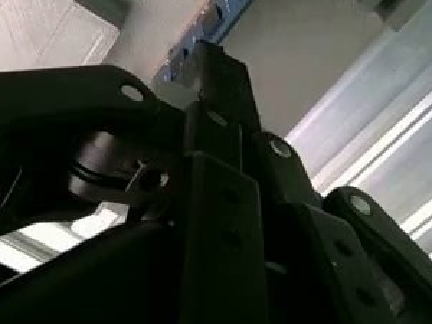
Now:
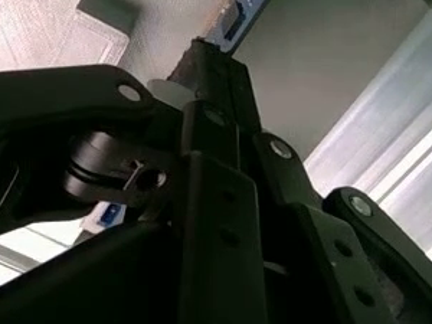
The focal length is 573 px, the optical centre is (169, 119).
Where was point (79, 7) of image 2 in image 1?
[76, 0]
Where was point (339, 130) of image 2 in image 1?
[302, 127]
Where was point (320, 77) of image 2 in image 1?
[288, 77]
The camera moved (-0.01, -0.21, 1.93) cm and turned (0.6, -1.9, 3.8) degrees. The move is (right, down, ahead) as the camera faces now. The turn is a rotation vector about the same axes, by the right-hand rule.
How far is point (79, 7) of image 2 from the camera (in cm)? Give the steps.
Same point in image 1: (76, 0)
Lens distortion: small
With the camera's turn undone = (76, 0) rotated by (-0.6, 1.9, -3.8) degrees = (88, 13)
Parallax in x = 88 - 79 = 9 px, too small to triangulate
Depth ~ 15.9 cm
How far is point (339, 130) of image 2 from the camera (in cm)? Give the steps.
Same point in image 1: (302, 127)
Lens distortion: small
With the camera's turn undone = (302, 127) rotated by (-0.6, 1.9, -3.8) degrees = (323, 124)
Parallax in x = 323 - 339 = -16 px
Pixels from centre = 323 - 169 = 154 px
Depth = (focal length * move right - pixels from centre * move ahead) / parallax = (573 * (-0.01) - 154 * 1.93) / (-16) = (-5.73 - 297.22) / (-16) = -302.95 / (-16) = 18.9 cm
